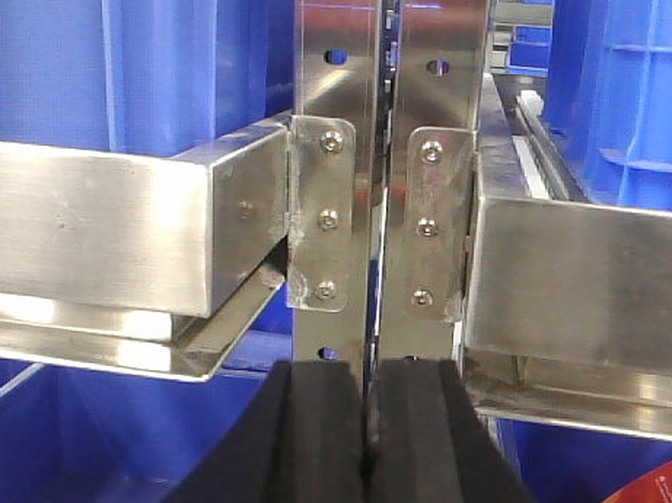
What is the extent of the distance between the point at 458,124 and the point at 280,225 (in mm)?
121

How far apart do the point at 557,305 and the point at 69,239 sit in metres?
0.211

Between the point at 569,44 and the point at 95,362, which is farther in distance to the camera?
the point at 569,44

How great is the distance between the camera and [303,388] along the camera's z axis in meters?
0.103

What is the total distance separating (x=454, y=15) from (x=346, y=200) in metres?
0.123

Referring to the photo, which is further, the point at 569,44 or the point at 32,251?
the point at 569,44

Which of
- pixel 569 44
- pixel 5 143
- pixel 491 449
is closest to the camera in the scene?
pixel 491 449

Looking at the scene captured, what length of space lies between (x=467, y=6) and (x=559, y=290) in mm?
169

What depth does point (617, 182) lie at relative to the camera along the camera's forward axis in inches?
13.76

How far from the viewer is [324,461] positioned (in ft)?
0.290

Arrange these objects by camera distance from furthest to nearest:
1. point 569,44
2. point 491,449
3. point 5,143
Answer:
point 569,44 > point 5,143 > point 491,449

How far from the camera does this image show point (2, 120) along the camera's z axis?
1.118 ft

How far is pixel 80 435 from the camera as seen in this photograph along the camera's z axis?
3.146ft

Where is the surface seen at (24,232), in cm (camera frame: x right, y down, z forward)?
(-13.8, -0.9, 31.9)

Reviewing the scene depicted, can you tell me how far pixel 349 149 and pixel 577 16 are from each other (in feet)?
0.779

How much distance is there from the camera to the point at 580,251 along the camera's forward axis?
0.938ft

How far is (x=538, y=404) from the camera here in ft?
1.034

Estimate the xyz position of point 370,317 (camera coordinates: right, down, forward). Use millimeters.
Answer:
(23, 43, 471)

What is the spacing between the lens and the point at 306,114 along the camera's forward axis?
40.8cm

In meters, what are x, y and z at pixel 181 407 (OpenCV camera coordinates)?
(-0.205, 0.206, 0.970)

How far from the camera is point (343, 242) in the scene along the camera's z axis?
43.9 centimetres

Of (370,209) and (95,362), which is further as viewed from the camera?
(370,209)

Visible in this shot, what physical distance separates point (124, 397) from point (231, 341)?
63.2 cm
